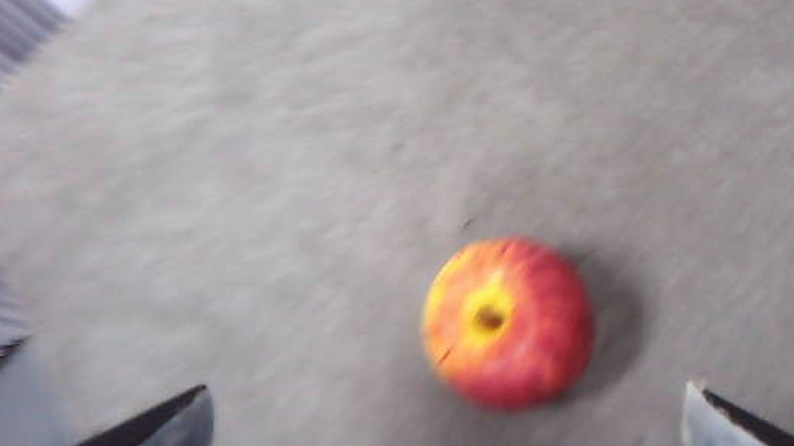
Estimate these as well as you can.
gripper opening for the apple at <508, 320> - 0.07 meters
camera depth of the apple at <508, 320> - 0.29 meters
